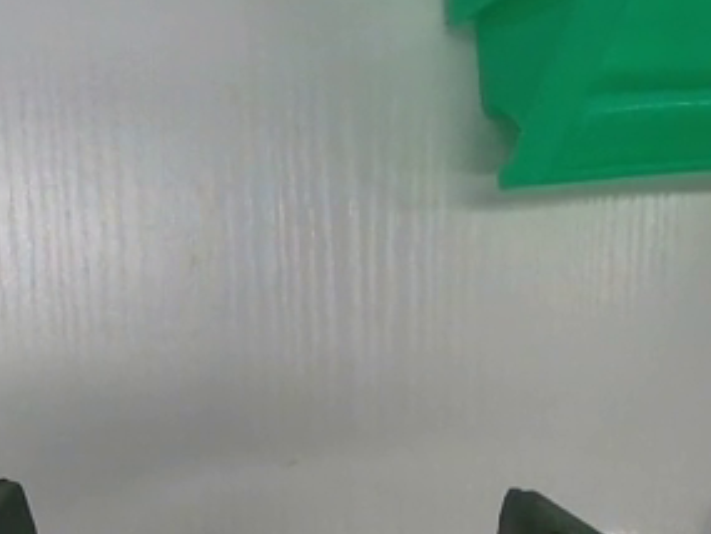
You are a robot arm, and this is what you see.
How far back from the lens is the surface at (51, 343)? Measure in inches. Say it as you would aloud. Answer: ten inches
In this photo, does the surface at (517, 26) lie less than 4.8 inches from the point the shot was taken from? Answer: no
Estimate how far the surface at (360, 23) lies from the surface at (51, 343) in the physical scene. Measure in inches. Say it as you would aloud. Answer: five inches
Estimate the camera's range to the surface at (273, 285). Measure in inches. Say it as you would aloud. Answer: eleven inches
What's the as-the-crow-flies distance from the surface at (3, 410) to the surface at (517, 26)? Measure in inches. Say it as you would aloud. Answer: six inches
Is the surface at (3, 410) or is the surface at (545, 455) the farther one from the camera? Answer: the surface at (545, 455)
